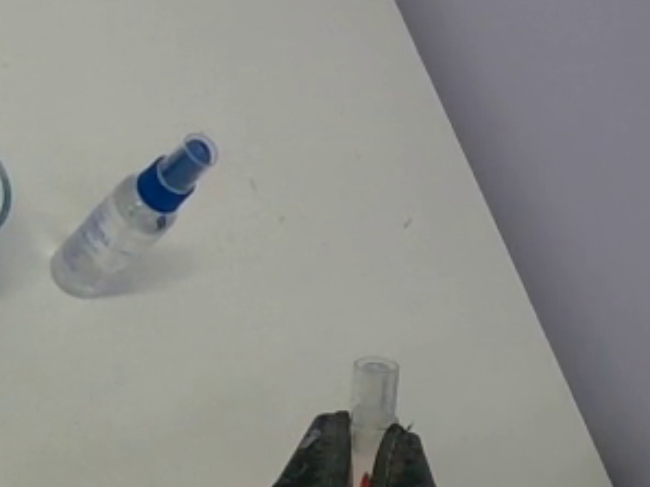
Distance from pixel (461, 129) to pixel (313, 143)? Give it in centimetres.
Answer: 24 cm
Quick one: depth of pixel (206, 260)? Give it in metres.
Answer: 0.54 m
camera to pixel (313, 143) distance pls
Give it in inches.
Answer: 26 in
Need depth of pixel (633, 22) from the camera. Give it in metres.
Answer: 0.73 m
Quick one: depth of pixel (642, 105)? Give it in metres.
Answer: 0.73 m
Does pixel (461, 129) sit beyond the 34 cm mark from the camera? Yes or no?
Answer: Yes
